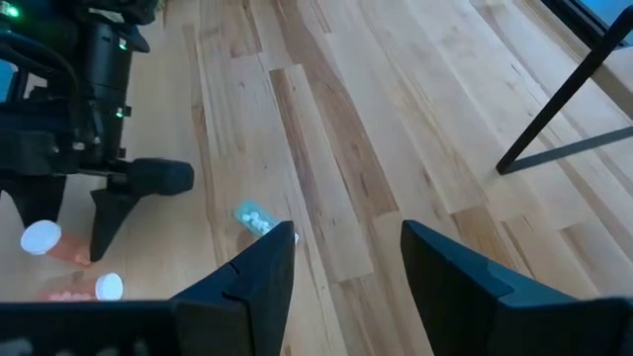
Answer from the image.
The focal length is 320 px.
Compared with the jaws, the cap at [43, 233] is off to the left.
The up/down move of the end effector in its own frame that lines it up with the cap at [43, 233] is eight centimetres down.
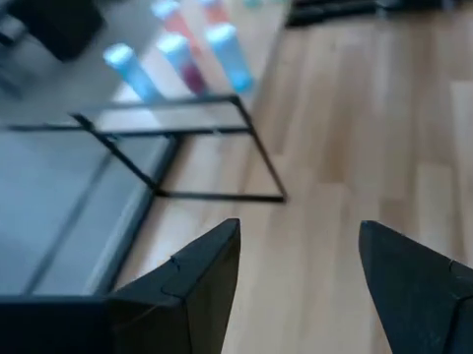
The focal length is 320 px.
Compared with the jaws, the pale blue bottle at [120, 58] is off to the left.
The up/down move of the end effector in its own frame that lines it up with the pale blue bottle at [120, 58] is six centimetres up.
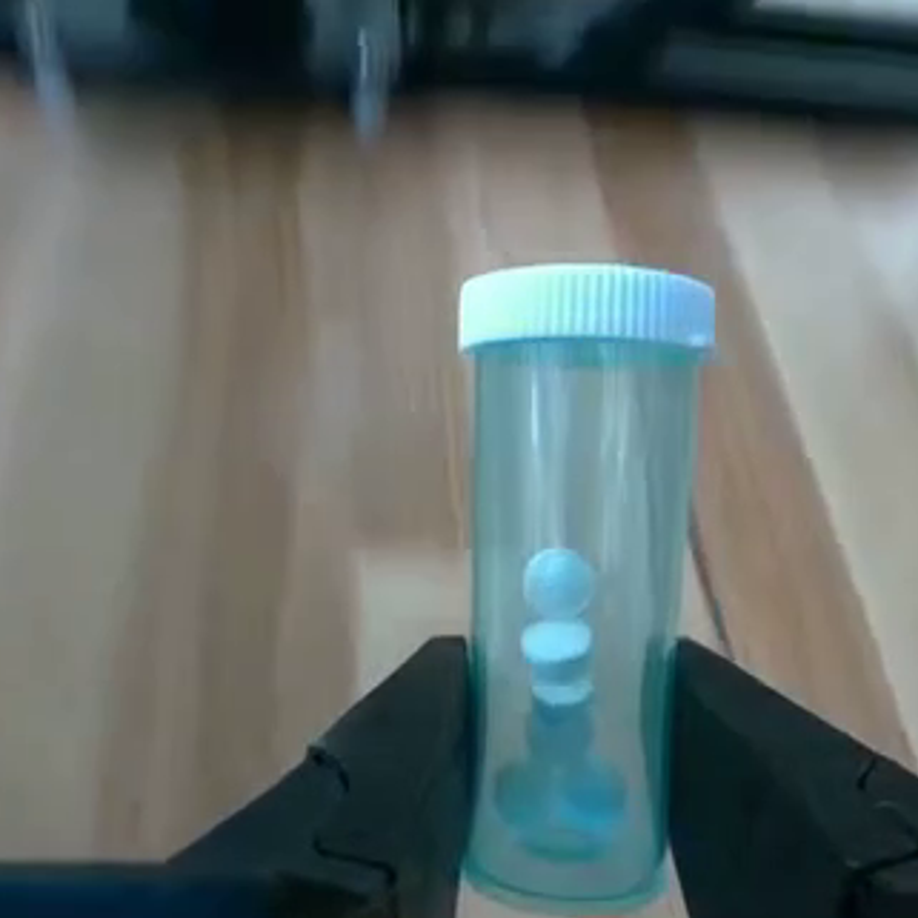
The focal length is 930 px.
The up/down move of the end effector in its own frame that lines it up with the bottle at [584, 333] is four centimetres up.
